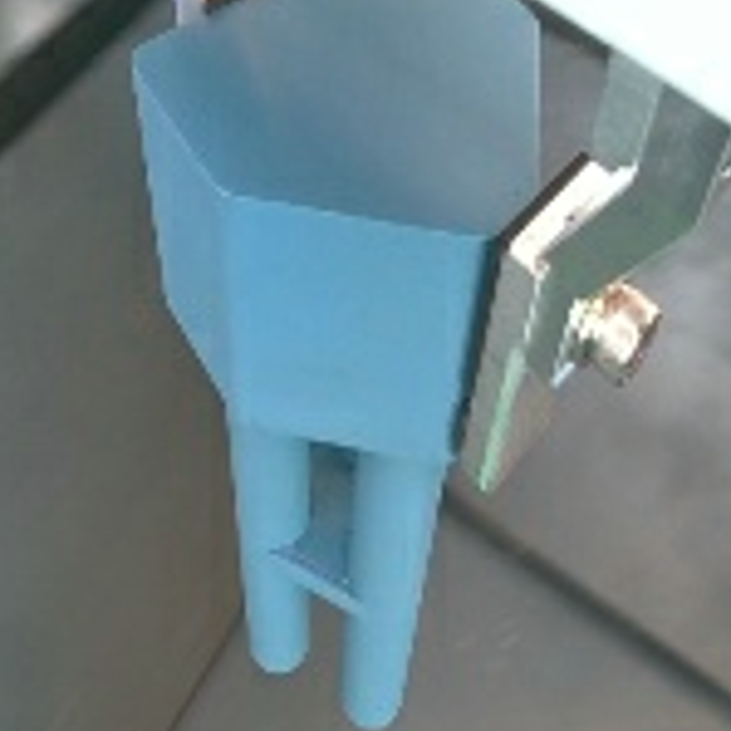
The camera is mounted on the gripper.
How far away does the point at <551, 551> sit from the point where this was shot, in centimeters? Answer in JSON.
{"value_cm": 44.6}
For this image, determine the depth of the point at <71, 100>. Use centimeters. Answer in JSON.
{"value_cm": 35.6}
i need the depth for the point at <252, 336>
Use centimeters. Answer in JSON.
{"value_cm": 15.0}
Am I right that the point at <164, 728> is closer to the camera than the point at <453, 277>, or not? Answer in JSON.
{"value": false}
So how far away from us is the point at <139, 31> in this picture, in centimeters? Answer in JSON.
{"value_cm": 39.5}
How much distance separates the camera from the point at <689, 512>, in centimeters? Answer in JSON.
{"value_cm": 42.4}
